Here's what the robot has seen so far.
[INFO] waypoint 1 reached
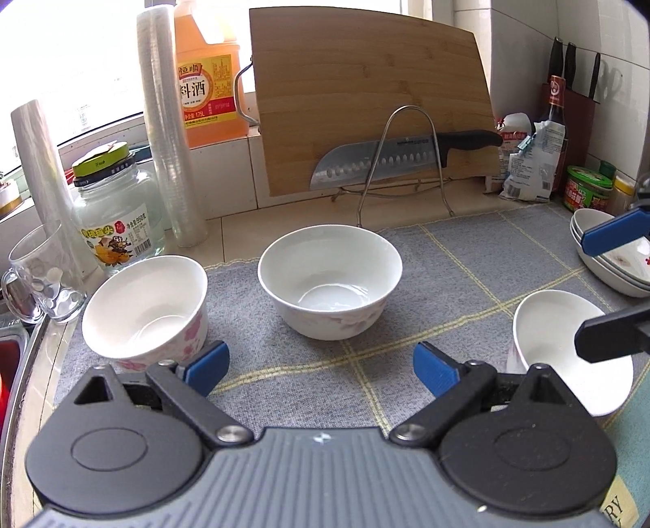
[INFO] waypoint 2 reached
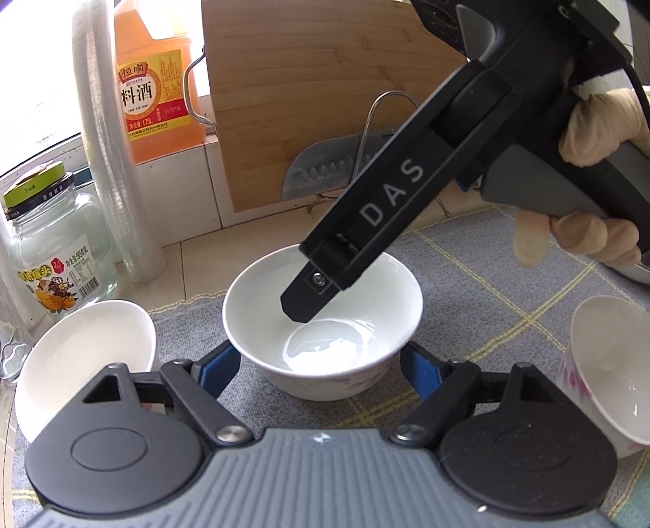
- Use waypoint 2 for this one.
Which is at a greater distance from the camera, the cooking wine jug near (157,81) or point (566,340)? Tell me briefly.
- The cooking wine jug near (157,81) is the more distant one.
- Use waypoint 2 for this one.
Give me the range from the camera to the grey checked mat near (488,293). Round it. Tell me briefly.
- 23 centimeters or so.
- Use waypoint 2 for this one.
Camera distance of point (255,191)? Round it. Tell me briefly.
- Approximately 26 centimeters.
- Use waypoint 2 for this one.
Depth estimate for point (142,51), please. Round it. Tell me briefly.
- Estimated at 22 centimeters.
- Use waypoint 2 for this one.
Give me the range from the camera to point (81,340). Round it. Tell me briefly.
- Roughly 16 centimeters from the viewpoint.
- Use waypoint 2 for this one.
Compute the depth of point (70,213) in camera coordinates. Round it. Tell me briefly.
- I'd estimate 20 centimeters.
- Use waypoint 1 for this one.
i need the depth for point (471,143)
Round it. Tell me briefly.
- I'd estimate 35 centimeters.
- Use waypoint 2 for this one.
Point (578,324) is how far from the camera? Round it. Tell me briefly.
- Close to 13 centimeters.
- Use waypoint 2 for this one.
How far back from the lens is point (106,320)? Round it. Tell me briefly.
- Somewhere near 16 centimeters.
